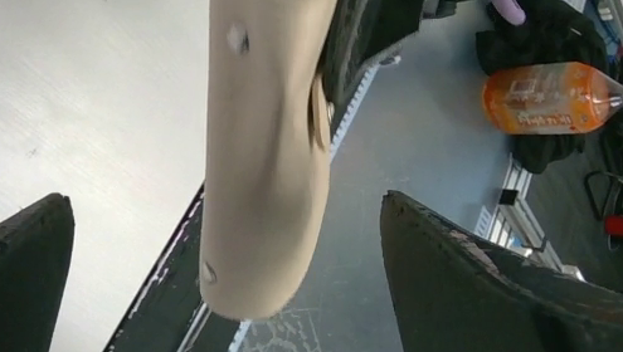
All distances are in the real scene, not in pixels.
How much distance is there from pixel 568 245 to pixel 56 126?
3725 mm

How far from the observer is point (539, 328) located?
78mm

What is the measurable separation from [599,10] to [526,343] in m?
1.551

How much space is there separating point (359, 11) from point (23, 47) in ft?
1.003

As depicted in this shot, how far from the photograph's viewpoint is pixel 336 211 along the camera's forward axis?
63.5 centimetres

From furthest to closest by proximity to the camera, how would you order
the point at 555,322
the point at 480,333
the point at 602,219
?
1. the point at 602,219
2. the point at 480,333
3. the point at 555,322

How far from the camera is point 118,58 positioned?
0.422 m

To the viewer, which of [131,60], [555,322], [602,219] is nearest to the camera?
[555,322]

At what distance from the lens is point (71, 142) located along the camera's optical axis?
0.396 metres

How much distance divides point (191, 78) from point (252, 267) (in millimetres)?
364

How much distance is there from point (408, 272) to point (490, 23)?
2.828 ft

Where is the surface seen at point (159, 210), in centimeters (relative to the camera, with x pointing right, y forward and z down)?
(-13.2, 46.1, 3.0)

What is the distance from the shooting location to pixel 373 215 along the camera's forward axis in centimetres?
68.9

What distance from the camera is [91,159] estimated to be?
0.410 m

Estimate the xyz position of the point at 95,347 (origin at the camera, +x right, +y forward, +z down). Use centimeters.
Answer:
(-17.2, 42.2, 13.7)

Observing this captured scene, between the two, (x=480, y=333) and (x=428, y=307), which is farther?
(x=428, y=307)

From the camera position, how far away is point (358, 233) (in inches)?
26.25

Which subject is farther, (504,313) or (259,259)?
(259,259)

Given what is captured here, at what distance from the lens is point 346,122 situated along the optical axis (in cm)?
64.2

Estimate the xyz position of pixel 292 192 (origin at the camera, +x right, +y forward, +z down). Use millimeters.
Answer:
(-5, 135, 4)

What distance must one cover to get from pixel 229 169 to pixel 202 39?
1.263 ft

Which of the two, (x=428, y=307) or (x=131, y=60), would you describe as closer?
(x=428, y=307)

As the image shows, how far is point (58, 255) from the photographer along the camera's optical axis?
0.130 m
